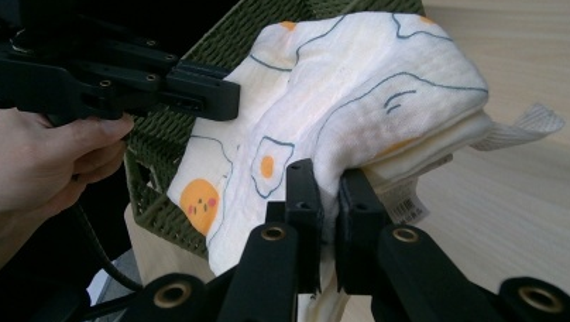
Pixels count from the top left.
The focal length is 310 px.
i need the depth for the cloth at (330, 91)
126 millimeters

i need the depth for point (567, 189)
224 millimeters

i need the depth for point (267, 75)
177 millimeters

